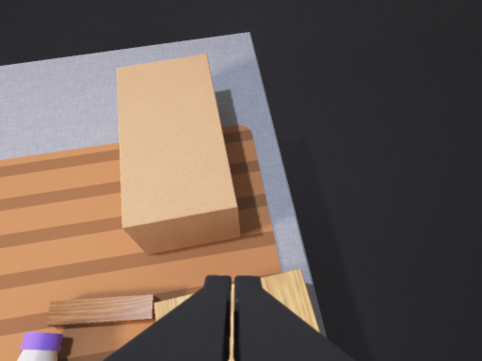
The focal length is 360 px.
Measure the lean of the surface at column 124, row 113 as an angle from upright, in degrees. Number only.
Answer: 90
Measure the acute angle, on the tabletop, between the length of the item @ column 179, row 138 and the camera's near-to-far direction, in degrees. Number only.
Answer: 7
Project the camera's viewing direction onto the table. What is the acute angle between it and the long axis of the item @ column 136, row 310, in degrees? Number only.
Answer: 90
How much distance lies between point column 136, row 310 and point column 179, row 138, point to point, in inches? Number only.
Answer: 6.3
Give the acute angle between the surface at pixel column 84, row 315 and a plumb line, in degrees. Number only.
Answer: 90
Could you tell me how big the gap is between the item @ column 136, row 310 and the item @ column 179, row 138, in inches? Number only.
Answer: 1.7
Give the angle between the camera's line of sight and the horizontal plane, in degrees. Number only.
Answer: 62
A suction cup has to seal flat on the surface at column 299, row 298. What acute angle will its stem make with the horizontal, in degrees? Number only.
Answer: 90
